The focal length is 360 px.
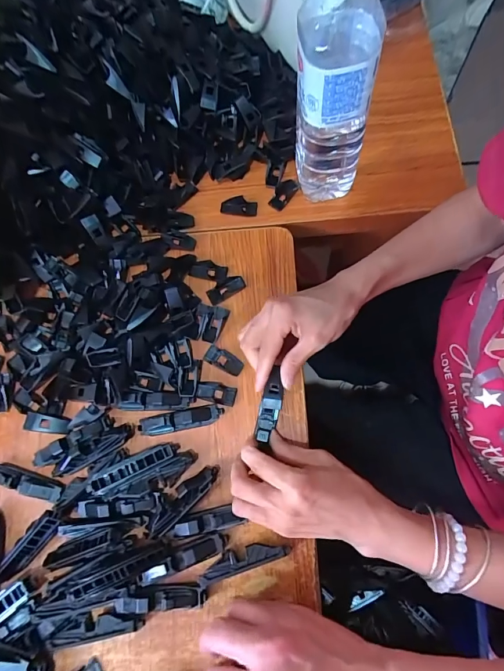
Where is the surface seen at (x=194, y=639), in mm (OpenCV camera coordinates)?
(-49, 262, 295)

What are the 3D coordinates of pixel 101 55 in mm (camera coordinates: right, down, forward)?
(-161, -299, 411)

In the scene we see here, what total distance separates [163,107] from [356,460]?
1.601ft

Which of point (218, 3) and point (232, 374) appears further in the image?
point (218, 3)

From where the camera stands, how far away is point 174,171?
0.45 metres

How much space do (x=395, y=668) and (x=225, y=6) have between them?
2.422ft

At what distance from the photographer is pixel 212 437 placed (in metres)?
0.35

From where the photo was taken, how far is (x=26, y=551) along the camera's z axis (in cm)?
31.9

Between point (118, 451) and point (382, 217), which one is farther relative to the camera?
point (382, 217)

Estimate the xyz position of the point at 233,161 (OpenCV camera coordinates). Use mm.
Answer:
(-21, -200, 428)

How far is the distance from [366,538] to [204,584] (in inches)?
5.66

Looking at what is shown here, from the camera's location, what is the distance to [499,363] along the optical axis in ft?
0.95

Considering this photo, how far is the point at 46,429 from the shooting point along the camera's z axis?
0.36 meters

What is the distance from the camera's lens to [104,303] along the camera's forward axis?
395 millimetres

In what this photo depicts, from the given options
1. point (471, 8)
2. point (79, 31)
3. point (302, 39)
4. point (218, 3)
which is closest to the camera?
point (302, 39)

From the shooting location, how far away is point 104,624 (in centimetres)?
29.5

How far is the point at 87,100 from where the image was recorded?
40.5 cm

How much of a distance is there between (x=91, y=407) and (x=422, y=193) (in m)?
0.43

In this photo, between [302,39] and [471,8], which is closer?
[302,39]

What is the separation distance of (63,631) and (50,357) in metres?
0.24

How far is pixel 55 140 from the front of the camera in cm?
39.1

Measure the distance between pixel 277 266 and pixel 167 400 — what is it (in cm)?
18.6

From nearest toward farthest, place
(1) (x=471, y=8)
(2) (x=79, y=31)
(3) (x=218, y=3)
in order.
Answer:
(2) (x=79, y=31), (3) (x=218, y=3), (1) (x=471, y=8)
